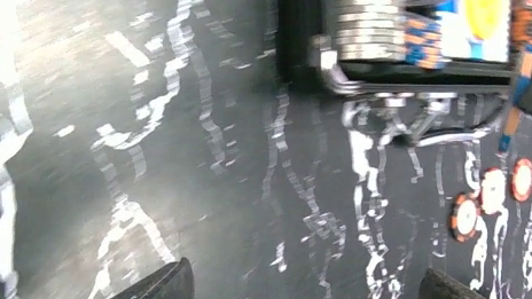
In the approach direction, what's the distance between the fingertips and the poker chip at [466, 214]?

6.8 inches

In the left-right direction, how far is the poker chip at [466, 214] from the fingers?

right: 5.0 inches

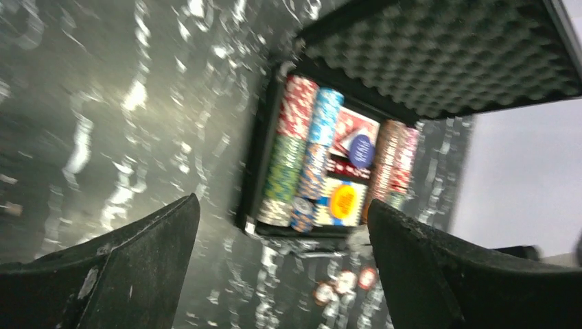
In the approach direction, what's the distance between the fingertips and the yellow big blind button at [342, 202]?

5.8 inches

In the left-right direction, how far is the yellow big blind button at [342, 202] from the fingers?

right: 3.2 inches

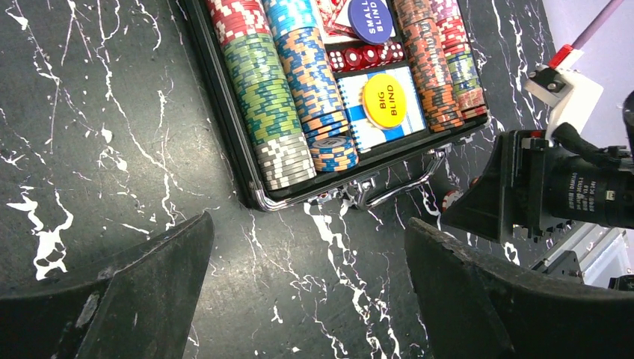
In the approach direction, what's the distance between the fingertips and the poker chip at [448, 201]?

5.4 inches

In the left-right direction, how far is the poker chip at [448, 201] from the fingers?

right: 6.3 inches

